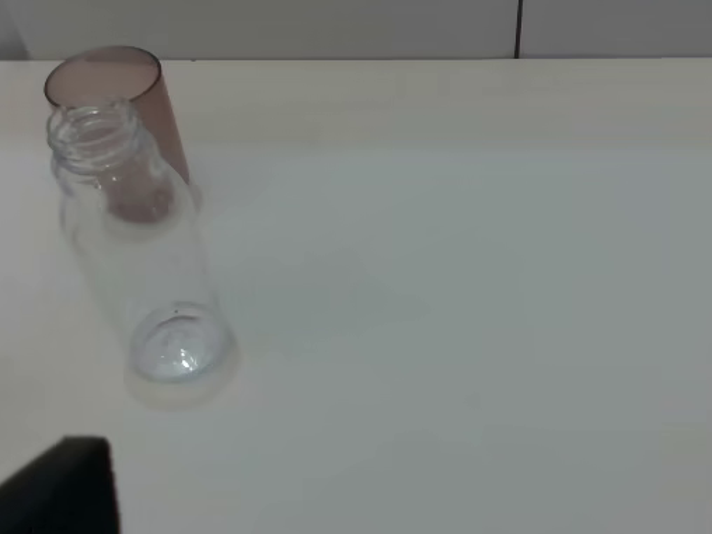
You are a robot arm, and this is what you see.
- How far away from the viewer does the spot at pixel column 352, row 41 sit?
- 0.669 metres
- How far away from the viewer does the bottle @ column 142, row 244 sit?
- 0.402 metres
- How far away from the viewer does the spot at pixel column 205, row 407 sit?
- 0.455 metres
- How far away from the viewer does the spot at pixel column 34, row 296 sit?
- 0.519 metres
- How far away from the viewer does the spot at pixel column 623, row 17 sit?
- 0.633 metres
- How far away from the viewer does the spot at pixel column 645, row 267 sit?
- 0.499 metres
